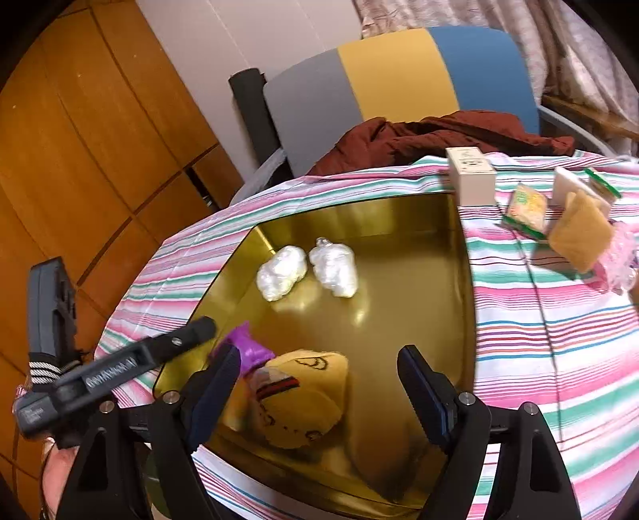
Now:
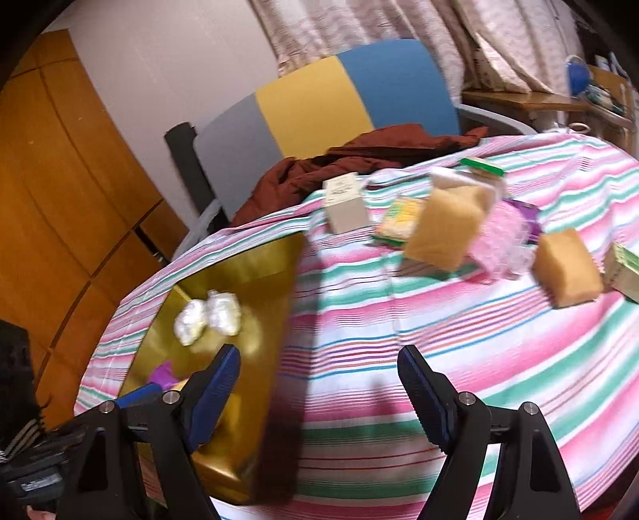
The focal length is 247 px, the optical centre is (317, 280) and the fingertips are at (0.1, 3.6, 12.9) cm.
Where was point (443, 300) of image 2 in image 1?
[574, 298]
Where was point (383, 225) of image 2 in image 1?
[514, 209]
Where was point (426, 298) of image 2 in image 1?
[561, 293]
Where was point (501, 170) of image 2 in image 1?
[613, 188]
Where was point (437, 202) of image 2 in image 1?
[585, 205]
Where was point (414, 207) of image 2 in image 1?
[538, 199]
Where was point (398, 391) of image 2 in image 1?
[549, 382]
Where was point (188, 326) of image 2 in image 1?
[279, 278]
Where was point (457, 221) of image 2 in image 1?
[599, 228]
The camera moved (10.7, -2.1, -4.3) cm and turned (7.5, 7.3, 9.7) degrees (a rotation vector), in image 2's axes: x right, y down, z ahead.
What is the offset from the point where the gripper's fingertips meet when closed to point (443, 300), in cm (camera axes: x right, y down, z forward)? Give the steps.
Same point in image 1: (574, 298)
Lens distortion: too large to triangulate
Estimated depth ≈ 20.3 cm
Right of the camera ≈ 11.4 cm
Down from the camera ≈ 1.8 cm
From the fingertips = (right, down, depth) − fingertips = (11.4, 1.8, 20.3) − (0.1, 3.6, 12.9) = (11.3, -1.8, 7.4) cm
Is that point where the fingertips would close? no
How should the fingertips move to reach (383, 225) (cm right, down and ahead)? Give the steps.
Same point in image 1: (514, 209)
Lens distortion: too large to triangulate
Estimated depth ≈ 28.7 cm
Right of the camera ≈ 7.9 cm
Down from the camera ≈ -6.7 cm
From the fingertips = (right, down, depth) − fingertips = (7.9, -6.7, 28.7) − (0.1, 3.6, 12.9) = (7.8, -10.3, 15.8) cm
Is that point where the fingertips would close? no
